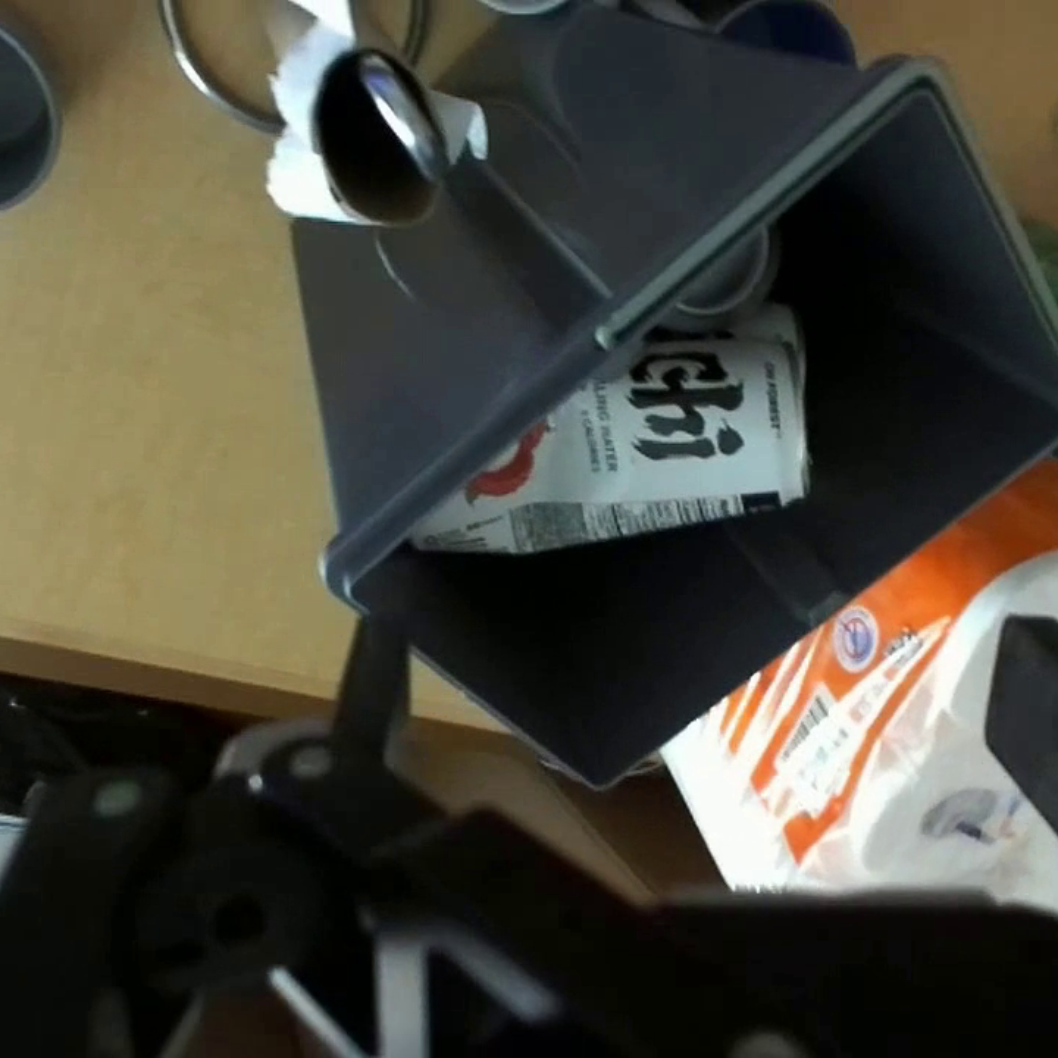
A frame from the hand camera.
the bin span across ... 21.4 centimeters
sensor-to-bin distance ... 33.8 centimeters
